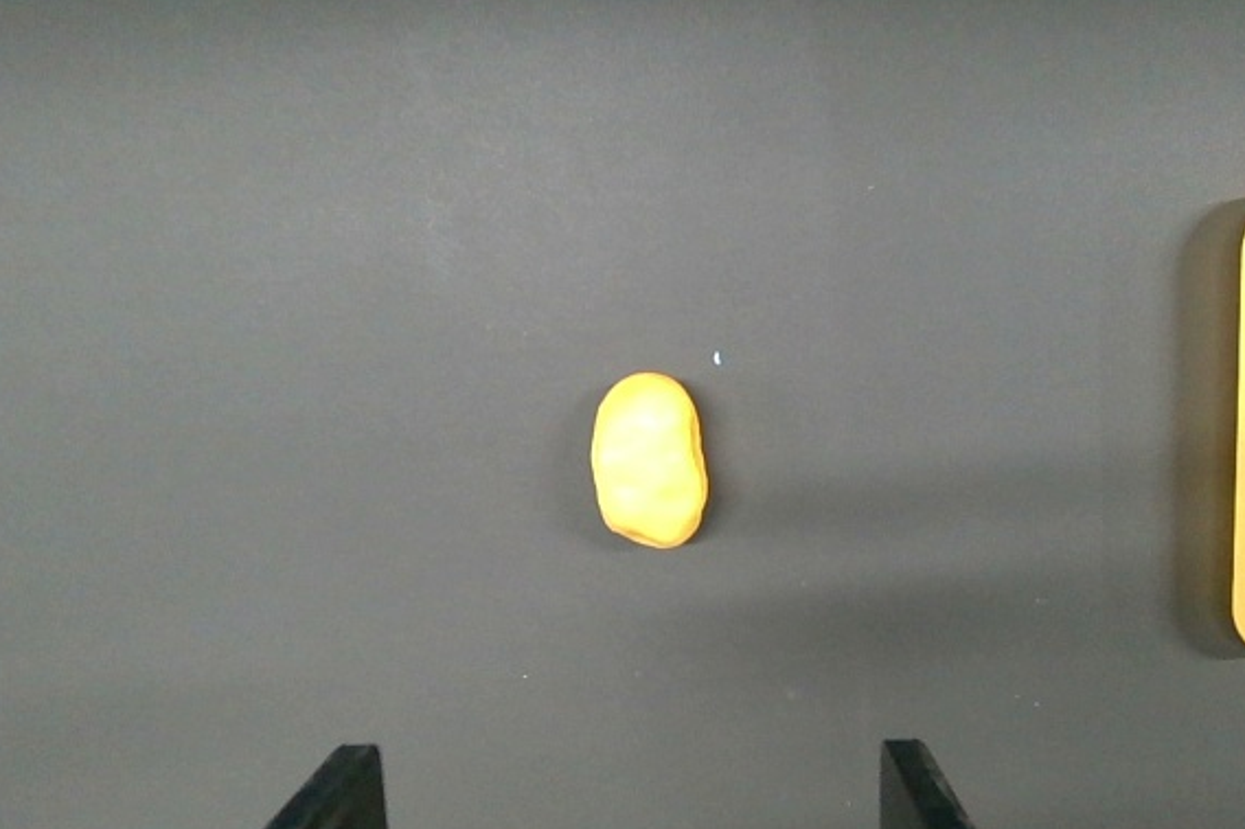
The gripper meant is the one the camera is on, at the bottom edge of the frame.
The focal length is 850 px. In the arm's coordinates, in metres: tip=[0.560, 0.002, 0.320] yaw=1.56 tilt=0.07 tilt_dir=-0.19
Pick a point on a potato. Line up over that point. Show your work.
Potato: at (649, 461)
Going straight down, the gripper lands at: (675, 511)
Error right in the image ≈ -0.012 m
Error up in the image ≈ 0.026 m
Image right, in the arm's axes = (cos(yaw), sin(yaw)) = (cos(1.56), sin(1.56)) = (0.011, 1.000)
Image up, in the arm's axes = (-sin(yaw), cos(yaw)) = (-1.000, 0.011)
Move = error right × image right + error up × image up = -0.012 × (0.011, 1.000) + 0.026 × (-1.000, 0.011) = (-0.026, -0.012) m
New position = tip + move = (0.560, 0.002) + (-0.026, -0.012) = (0.534, -0.010) m
Distance to move = √((-0.026)² + (-0.012)²) = 0.029 m
Lined up before moving (within 0.02 m)? 0.029 ≥ 0.02, so no
